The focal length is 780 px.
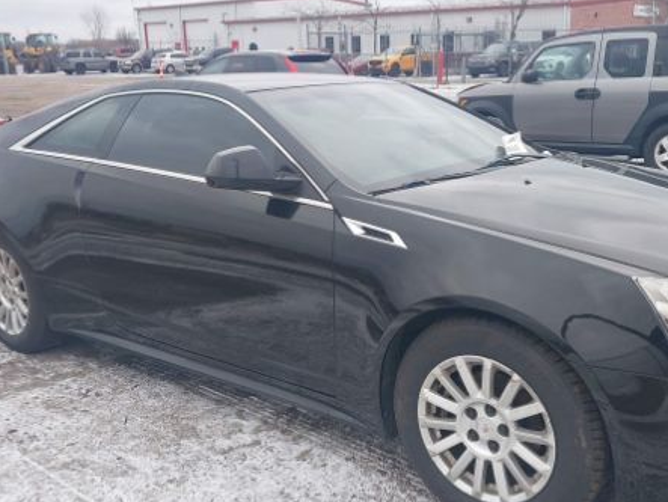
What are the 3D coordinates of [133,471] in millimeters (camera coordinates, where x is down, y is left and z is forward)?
(890, 808, 3200)

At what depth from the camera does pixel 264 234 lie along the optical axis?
3.18 m

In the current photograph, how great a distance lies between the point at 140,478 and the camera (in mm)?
3138

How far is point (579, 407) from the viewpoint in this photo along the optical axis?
7.80ft

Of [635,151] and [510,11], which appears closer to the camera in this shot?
[635,151]

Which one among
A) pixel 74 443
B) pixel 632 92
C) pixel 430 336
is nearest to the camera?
pixel 430 336

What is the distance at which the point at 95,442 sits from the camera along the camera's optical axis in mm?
3447

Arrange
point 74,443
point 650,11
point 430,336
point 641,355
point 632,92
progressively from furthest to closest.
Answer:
point 650,11 → point 632,92 → point 74,443 → point 430,336 → point 641,355

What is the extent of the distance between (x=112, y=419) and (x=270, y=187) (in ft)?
4.61

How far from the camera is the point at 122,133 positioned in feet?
12.9

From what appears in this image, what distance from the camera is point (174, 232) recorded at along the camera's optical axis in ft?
11.6

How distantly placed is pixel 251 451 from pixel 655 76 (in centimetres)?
744

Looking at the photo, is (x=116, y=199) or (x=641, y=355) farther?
(x=116, y=199)

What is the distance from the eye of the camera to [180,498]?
299 cm

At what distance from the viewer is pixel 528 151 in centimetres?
394

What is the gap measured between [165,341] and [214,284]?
1.65ft

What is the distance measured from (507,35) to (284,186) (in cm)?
4720

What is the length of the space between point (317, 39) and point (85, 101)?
52.7m

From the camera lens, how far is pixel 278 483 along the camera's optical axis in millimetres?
3050

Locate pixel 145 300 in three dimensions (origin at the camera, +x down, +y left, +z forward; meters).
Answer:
(0.23, 0.88, 3.73)

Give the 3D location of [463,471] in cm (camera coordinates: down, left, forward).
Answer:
(77, -46, 271)

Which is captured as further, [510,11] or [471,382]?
[510,11]

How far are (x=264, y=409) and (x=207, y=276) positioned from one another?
2.36 ft
